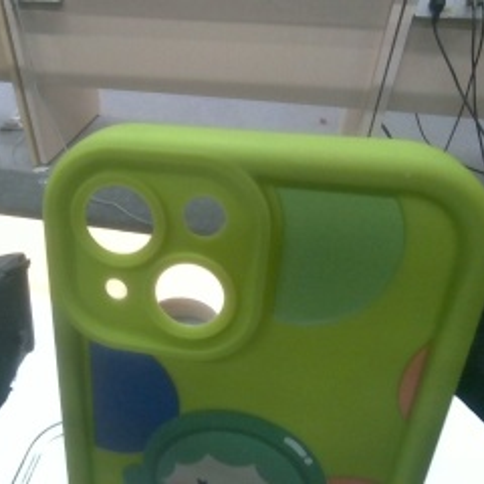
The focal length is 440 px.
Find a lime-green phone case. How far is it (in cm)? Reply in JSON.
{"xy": [283, 333], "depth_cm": 8.1}
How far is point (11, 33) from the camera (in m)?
1.40
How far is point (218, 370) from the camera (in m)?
0.09
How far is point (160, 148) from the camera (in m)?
0.06
